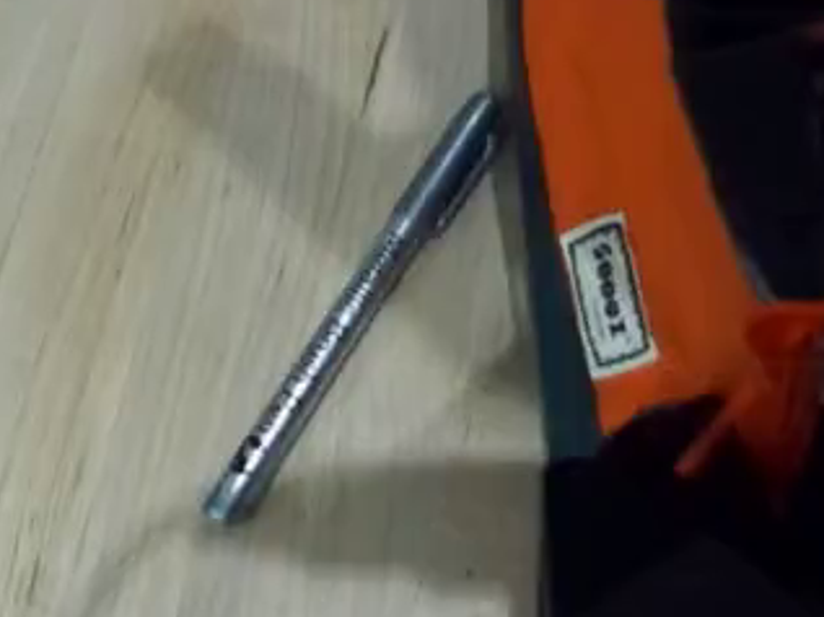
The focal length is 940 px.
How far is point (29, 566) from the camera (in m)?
0.25
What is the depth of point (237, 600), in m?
0.25
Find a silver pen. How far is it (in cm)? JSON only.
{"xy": [348, 320], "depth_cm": 26.3}
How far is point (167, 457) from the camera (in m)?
0.26
